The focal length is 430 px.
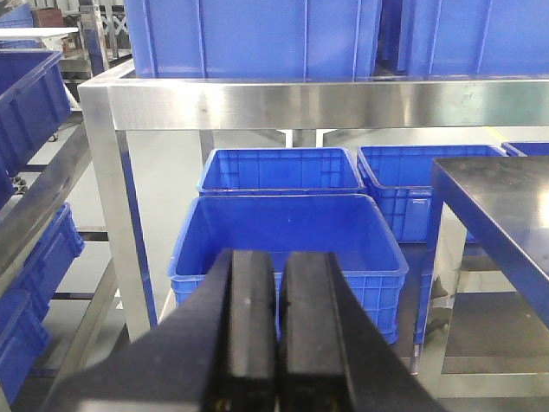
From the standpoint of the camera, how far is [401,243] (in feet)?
3.849

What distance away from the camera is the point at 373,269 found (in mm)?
960

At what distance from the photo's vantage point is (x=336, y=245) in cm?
109.0

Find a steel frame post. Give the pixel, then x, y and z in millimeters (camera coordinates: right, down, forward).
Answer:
[114, 213], at (-226, 10, 606)

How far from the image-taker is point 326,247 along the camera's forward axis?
3.560 ft

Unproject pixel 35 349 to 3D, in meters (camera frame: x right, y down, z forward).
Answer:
(-0.570, 0.341, 1.032)

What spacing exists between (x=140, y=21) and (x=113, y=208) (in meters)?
0.255

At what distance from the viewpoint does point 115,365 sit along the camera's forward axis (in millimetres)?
65

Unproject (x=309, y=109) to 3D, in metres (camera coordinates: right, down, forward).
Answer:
(0.045, -0.124, 0.545)

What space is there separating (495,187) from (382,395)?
51.3 centimetres

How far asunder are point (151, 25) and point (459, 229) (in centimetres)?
50.2

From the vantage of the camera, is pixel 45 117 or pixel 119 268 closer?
pixel 119 268

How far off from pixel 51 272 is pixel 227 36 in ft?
3.030

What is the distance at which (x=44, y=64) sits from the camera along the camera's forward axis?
1.047 metres

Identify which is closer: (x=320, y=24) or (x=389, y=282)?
(x=320, y=24)

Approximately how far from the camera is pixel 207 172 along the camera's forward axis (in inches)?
46.02

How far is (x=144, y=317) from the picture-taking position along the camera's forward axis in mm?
690

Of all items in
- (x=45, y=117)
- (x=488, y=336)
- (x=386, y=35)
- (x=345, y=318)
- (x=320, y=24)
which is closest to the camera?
(x=345, y=318)
